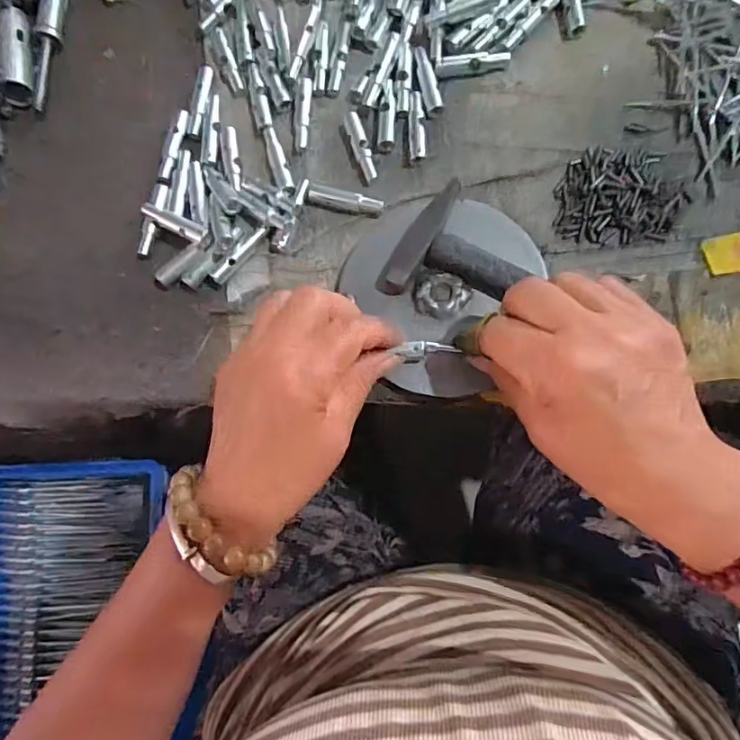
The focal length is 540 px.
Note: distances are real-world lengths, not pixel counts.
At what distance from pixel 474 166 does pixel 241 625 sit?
0.420 m

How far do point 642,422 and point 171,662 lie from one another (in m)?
0.271

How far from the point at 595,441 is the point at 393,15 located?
0.322m

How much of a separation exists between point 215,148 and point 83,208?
10.4 cm

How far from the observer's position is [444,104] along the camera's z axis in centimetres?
36.5

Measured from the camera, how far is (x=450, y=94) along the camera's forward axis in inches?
14.42

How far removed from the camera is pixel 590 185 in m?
0.340

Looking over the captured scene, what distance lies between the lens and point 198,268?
358 mm

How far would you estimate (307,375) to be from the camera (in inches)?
10.66

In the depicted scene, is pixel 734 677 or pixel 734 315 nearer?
pixel 734 315

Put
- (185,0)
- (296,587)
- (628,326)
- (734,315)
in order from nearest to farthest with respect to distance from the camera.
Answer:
(628,326), (734,315), (185,0), (296,587)

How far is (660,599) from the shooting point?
43.1 centimetres

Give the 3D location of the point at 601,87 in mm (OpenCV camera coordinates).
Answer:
(157, -191, 364)

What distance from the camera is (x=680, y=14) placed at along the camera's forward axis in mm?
356

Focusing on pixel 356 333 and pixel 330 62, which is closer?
pixel 356 333

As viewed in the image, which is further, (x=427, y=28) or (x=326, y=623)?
(x=326, y=623)

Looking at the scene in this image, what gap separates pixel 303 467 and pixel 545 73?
31.0 cm

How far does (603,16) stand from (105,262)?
382 millimetres

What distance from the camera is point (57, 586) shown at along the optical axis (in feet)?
2.091

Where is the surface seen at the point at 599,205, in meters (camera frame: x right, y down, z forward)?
(0.144, -0.103, 0.338)

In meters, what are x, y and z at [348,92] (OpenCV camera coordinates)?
(-0.015, -0.194, 0.376)

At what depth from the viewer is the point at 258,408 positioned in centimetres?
27.5

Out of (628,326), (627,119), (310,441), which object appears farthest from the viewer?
(627,119)
